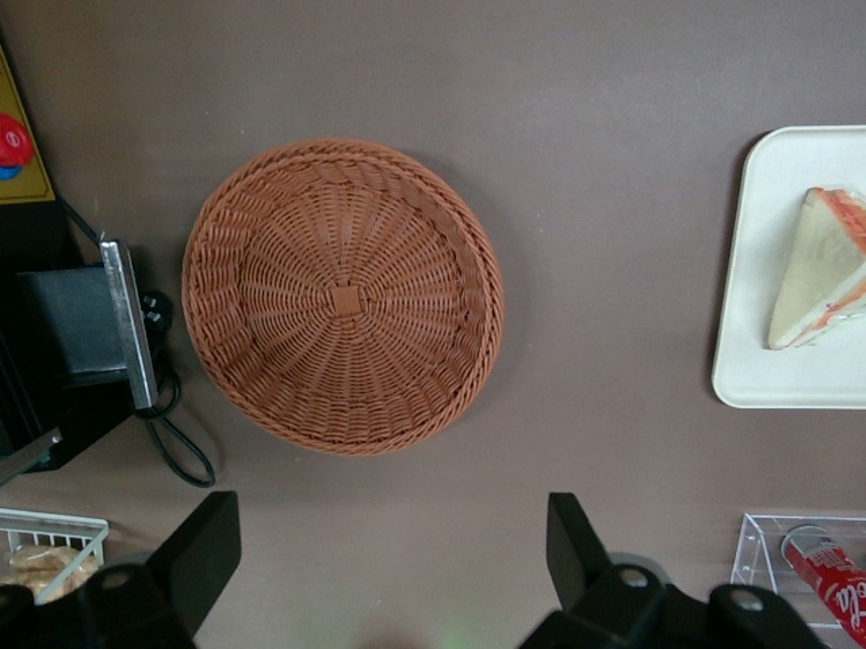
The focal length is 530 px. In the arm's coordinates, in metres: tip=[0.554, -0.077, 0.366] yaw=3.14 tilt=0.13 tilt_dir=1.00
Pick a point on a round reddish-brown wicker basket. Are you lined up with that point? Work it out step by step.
Round reddish-brown wicker basket: at (343, 295)
Spot straight below the gripper: (446, 286)
Offset right in the picture ≈ -0.100 m
Offset up in the picture ≈ -0.008 m
Picture right, in the arm's axes = (cos(yaw), sin(yaw)) = (cos(3.14), sin(3.14)) = (-1.000, 0.002)
Picture up, in the arm's axes = (-sin(yaw), cos(yaw)) = (-0.002, -1.000)
Move = offset right × picture right + offset up × picture up = -0.100 × (-1.000, 0.002) + (-0.008) × (-0.002, -1.000) = (0.100, 0.008) m
Goal = tip + move = (0.554, -0.077) + (0.100, 0.008) = (0.654, -0.069) m
Distance to move = √(0.100² + 0.008²) = 0.100 m
Lined up (within 0.02 m)? 0.100 ≥ 0.02, so no
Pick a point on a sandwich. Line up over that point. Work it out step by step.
Sandwich: at (817, 269)
Spot straight below the gripper: (446, 286)
Offset right in the picture ≈ 0.315 m
Offset up in the picture ≈ 0.022 m
Picture right, in the arm's axes = (cos(yaw), sin(yaw)) = (cos(3.14), sin(3.14)) = (-1.000, 0.002)
Picture up, in the arm's axes = (-sin(yaw), cos(yaw)) = (-0.002, -1.000)
Move = offset right × picture right + offset up × picture up = 0.315 × (-1.000, 0.002) + 0.022 × (-0.002, -1.000) = (-0.315, -0.021) m
Goal = tip + move = (0.554, -0.077) + (-0.315, -0.021) = (0.239, -0.098) m
Distance to move = √((-0.315)² + (-0.021)²) = 0.316 m
Lined up before the move (within 0.02 m)? 0.316 ≥ 0.02, so no
